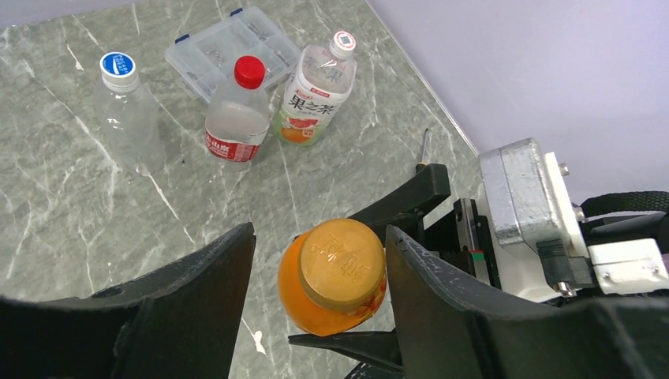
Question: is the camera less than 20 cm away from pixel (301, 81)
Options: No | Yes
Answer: No

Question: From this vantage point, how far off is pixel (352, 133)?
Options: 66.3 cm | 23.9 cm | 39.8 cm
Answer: 66.3 cm

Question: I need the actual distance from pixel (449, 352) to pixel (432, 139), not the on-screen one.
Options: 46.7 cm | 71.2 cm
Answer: 71.2 cm

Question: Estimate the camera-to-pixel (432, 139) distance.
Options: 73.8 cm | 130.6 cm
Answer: 73.8 cm

